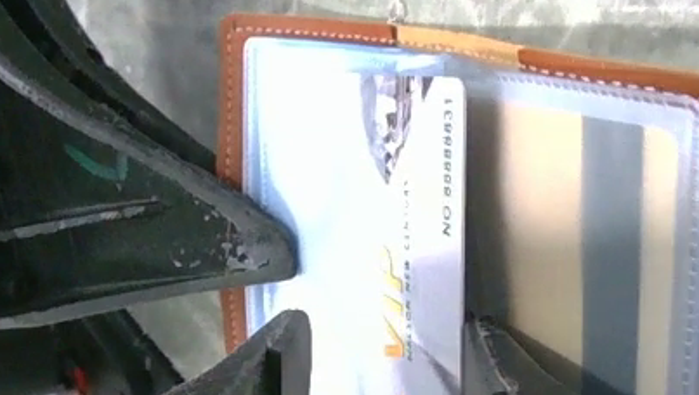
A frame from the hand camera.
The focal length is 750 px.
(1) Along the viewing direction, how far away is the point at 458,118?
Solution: roughly 137 millimetres
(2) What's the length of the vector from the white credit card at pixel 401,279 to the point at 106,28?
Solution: roughly 197 millimetres
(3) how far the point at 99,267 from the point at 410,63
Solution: roughly 103 millimetres
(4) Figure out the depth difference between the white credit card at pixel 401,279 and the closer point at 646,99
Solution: roughly 51 millimetres
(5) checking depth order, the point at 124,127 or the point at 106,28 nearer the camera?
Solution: the point at 124,127
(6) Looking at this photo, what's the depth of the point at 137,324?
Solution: roughly 348 millimetres
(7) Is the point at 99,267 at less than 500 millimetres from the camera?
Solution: yes
